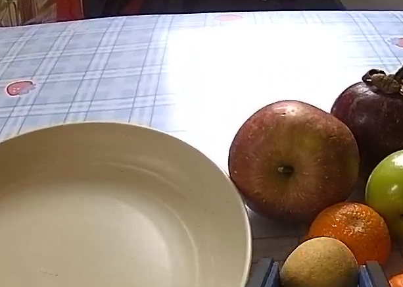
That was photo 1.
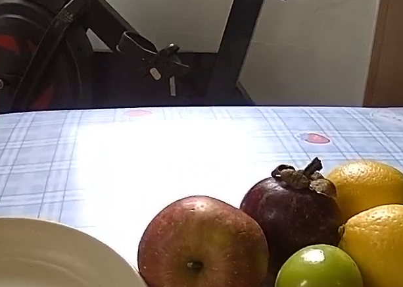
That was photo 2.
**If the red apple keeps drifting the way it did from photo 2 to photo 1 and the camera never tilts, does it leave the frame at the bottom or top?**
top

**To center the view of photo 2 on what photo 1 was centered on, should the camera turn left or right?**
left

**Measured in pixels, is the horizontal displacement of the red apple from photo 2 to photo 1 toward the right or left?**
right

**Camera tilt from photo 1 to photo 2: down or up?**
up

